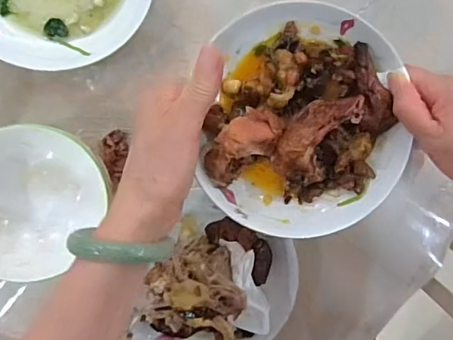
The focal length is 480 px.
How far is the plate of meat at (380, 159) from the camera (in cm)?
34.1
